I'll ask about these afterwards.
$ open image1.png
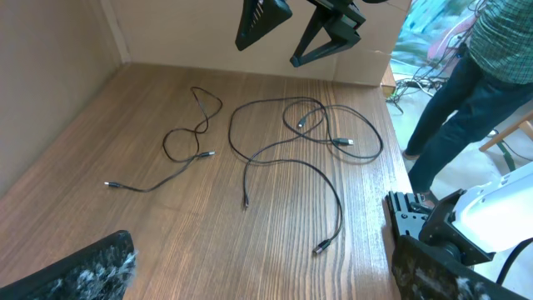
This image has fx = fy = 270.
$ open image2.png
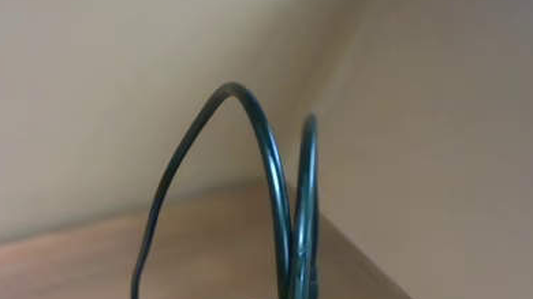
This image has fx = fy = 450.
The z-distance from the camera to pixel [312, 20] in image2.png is 82.5 centimeters.
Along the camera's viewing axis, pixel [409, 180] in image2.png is 87.7 centimeters out.
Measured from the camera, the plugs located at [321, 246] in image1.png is 45.6 centimeters away.
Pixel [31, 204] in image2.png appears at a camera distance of 64.8 centimeters.
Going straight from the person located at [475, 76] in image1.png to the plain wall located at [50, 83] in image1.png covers 146.4 centimeters.
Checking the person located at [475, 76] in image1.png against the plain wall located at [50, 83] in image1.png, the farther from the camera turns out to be the person.
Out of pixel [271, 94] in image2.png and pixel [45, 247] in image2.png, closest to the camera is pixel [45, 247] in image2.png.
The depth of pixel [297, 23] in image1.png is 70.2 centimeters.
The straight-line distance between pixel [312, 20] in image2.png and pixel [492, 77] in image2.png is 33.5 centimeters.
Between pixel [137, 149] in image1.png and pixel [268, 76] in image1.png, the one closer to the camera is pixel [137, 149] in image1.png.
